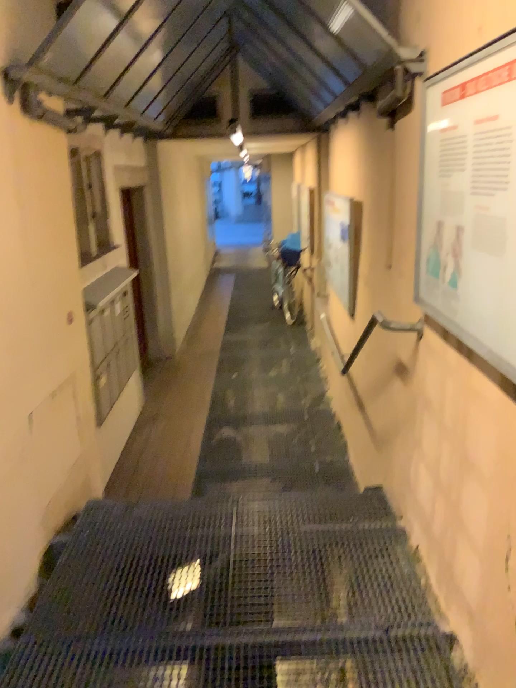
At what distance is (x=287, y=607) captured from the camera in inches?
89.4

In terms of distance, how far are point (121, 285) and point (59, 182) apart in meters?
1.76

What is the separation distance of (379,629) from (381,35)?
2.56 meters

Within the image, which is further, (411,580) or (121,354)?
(121,354)

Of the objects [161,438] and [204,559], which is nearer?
[204,559]

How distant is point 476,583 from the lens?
192cm

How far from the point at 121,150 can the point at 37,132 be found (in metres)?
2.41

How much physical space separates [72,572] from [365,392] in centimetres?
217

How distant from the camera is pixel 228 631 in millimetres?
2174

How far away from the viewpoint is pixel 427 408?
2.50 meters

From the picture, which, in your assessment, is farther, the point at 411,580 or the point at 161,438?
the point at 161,438

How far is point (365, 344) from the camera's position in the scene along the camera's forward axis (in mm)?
3791

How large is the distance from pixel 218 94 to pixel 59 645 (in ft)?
13.6

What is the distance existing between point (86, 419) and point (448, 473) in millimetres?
2063

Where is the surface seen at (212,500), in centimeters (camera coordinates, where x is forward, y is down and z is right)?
(307, 88, -24)

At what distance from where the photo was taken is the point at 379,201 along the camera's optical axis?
3.55 m

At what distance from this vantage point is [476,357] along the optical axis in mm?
1943

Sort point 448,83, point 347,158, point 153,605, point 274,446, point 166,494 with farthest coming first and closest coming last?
point 274,446
point 347,158
point 166,494
point 153,605
point 448,83

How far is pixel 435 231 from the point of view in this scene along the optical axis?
219 cm

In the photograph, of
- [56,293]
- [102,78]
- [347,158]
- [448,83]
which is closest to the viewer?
[448,83]

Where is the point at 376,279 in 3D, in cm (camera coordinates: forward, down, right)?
(359, -36, 75)

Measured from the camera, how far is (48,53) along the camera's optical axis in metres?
2.49

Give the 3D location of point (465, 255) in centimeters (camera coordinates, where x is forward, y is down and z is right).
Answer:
(192, -27, 70)
